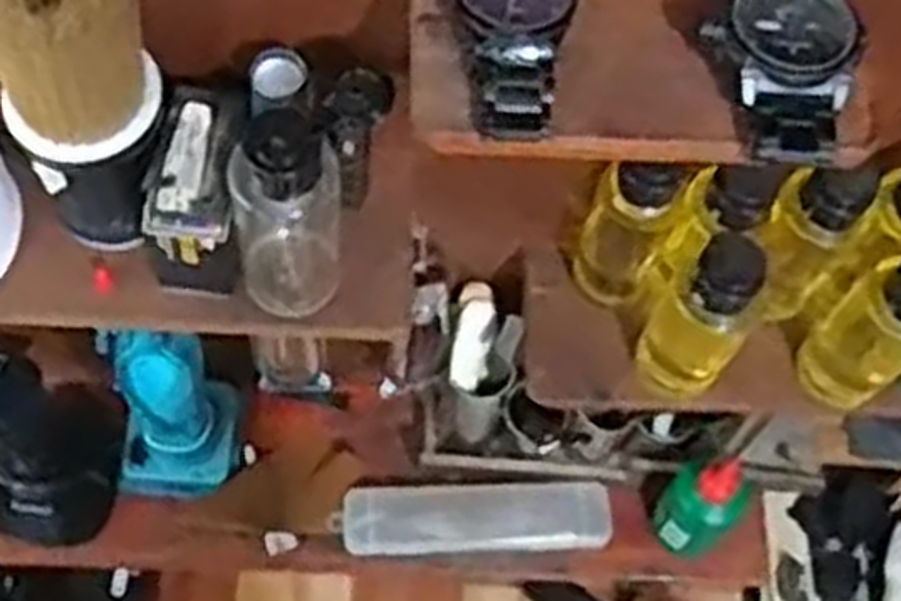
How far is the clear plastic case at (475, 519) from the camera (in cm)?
77.9
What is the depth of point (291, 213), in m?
0.473
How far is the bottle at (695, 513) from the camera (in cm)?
74.6
